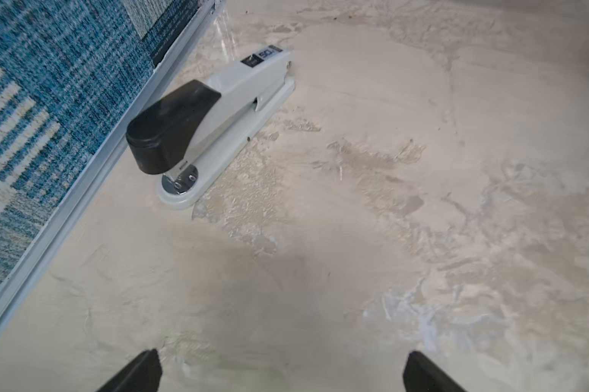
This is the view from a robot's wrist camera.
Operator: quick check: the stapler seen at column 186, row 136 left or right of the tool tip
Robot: Left.
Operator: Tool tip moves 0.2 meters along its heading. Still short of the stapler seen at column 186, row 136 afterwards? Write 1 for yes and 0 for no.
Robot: 0
